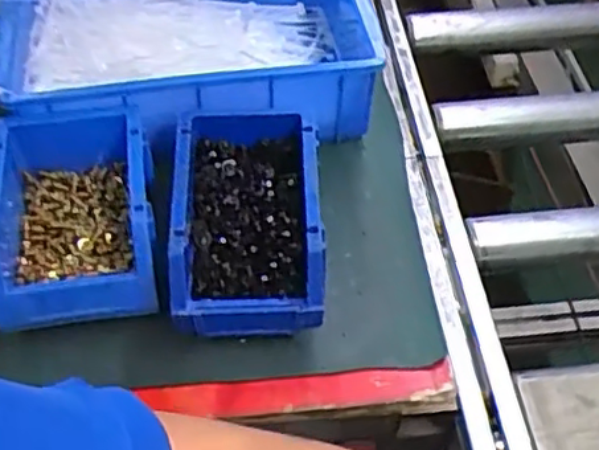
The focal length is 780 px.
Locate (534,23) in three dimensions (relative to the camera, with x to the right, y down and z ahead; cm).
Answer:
(25.7, -22.0, 85.4)

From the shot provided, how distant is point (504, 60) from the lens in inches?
46.25

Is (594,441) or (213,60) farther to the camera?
(213,60)

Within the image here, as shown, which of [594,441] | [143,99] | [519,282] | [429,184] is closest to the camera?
[594,441]

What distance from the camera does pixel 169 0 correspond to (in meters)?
0.693

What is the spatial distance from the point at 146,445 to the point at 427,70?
2.589 feet

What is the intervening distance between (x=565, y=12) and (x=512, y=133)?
0.645 ft

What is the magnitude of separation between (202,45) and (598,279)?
543 millimetres

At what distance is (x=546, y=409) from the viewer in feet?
1.733

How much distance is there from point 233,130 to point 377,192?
12.3 cm

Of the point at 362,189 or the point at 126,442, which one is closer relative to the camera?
the point at 126,442

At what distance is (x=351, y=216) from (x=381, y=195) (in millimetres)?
33

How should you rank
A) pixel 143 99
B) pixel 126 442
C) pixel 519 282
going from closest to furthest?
pixel 126 442 < pixel 143 99 < pixel 519 282

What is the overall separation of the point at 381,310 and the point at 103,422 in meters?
0.274

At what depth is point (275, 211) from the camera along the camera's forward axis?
540 mm

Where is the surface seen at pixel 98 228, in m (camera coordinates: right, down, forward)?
(-0.145, 0.002, 0.564)

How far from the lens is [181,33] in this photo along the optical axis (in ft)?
2.104

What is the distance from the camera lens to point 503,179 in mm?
1165

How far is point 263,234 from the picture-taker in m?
0.533

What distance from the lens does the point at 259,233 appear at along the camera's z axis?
1.755ft

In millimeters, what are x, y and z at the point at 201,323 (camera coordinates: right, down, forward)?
(-65, 66, 524)

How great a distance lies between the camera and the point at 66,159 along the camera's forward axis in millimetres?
597
